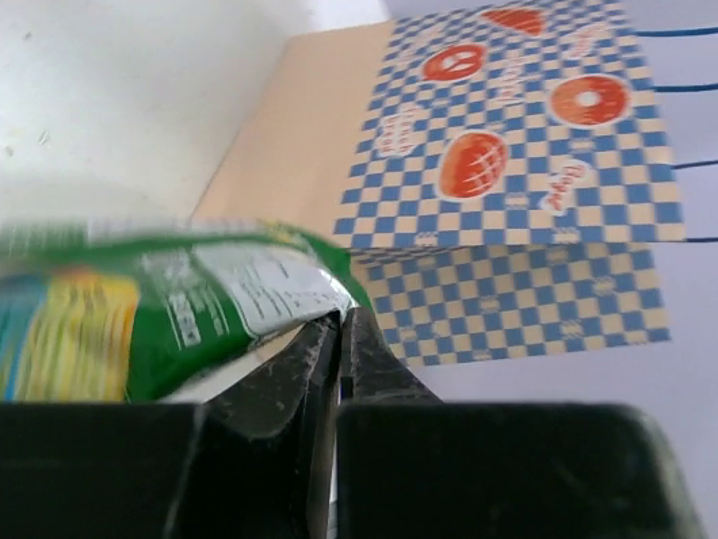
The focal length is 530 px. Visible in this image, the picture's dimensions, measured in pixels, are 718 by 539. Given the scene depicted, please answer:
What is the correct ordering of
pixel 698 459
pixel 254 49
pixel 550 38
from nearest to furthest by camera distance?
pixel 550 38
pixel 254 49
pixel 698 459

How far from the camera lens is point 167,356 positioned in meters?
0.15

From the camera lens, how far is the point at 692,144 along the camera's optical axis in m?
0.81

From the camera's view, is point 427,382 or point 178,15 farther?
point 427,382

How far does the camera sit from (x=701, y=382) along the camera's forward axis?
72.4 cm

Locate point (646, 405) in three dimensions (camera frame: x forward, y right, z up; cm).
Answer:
(74.2, 40.4, -19.1)

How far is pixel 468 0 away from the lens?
815 mm

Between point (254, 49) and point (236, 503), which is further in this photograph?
point (254, 49)

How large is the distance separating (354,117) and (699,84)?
731 mm

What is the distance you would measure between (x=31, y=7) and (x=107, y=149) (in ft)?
0.23

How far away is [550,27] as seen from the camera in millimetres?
380

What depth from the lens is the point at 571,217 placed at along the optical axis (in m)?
0.27

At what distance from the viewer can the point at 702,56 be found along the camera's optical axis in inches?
32.74

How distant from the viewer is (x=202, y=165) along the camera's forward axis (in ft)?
1.16

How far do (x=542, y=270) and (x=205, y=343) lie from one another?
0.24 meters

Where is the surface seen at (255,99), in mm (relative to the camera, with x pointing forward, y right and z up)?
(425, -83, 137)

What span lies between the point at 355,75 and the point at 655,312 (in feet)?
0.88

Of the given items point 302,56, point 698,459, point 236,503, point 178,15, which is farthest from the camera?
point 698,459

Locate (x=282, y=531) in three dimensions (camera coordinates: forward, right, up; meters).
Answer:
(0.063, -0.009, -0.031)

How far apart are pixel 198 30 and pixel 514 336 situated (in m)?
0.29

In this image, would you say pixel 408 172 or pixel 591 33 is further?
pixel 591 33

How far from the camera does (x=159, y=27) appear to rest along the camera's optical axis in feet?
1.04

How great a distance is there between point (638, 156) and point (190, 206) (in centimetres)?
26.2
